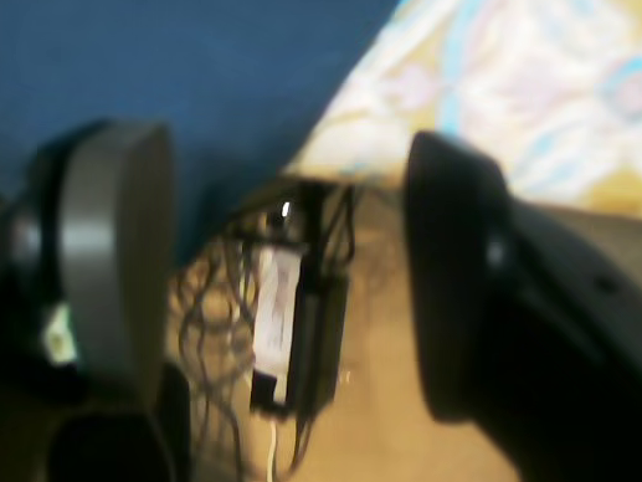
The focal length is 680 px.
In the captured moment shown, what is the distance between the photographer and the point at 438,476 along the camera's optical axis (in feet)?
3.173

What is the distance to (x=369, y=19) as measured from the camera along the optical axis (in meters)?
0.171

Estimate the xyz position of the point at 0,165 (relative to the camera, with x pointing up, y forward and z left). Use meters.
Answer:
(0.025, 0.219, 0.107)

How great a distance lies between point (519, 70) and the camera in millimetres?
162

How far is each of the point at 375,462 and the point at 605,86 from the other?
91.5cm

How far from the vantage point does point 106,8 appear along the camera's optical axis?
19.4 cm

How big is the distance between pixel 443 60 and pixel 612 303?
0.105m

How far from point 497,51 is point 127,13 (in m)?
0.105

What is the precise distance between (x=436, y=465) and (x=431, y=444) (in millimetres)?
31

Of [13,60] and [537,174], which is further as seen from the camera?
[13,60]

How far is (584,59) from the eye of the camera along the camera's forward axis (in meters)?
0.157

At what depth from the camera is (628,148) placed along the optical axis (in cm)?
15.7

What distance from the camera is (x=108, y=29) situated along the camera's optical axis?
19.5 centimetres

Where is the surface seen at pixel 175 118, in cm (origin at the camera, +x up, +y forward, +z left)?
(3.5, 19.2, 4.2)

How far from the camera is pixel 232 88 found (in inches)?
7.29

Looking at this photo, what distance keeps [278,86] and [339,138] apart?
0.022 metres

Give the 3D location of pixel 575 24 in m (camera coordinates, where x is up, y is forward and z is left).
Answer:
(0.049, 0.156, -0.057)

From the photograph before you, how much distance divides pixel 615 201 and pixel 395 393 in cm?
83.8

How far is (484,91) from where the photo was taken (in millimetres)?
165
